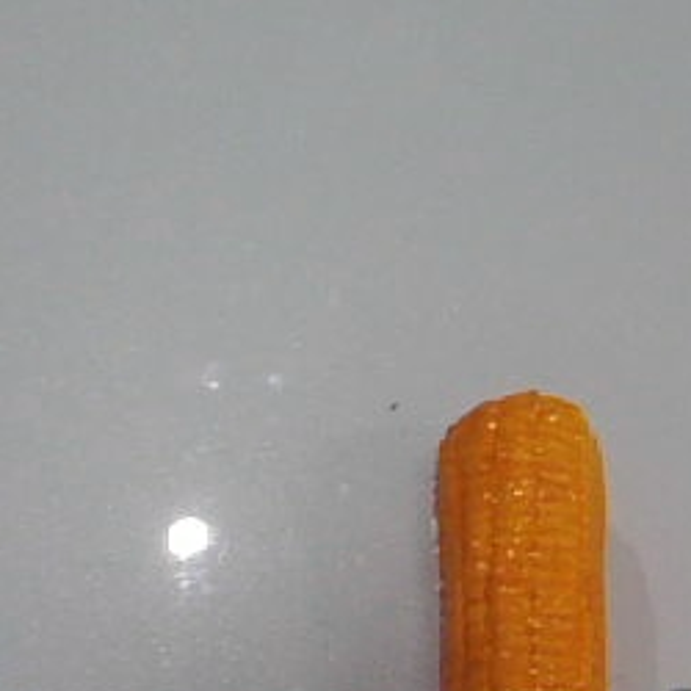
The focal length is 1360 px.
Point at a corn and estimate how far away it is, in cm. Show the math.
Pixel: (521, 468)
Opposite edges: (443, 674), (604, 671)
Span in the image = sqrt((604 - 443)^2 + (674 - 671)^2) = 161 px
Real span ≈ 3.7 cm
Depth = focal length * real span / span in the image = 1360 * 3.7 / 161 = 31.3 cm
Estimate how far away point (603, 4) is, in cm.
49.4
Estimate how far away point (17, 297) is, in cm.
44.0
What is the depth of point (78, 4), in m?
0.521
